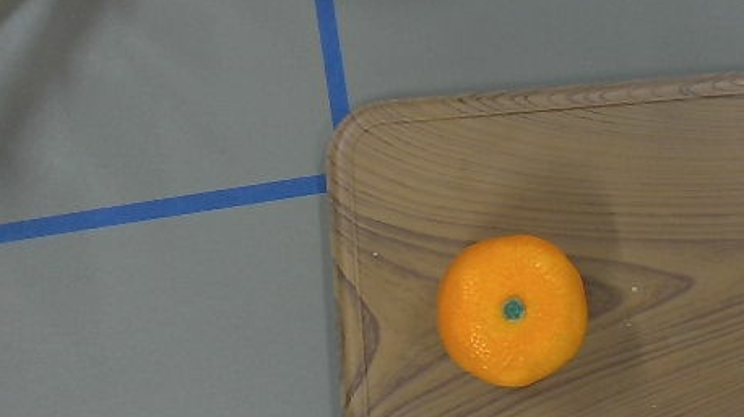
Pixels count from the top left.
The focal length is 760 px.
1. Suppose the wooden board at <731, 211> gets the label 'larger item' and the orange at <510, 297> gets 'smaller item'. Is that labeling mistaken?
no
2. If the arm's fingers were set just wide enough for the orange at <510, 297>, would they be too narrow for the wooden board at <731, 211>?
yes
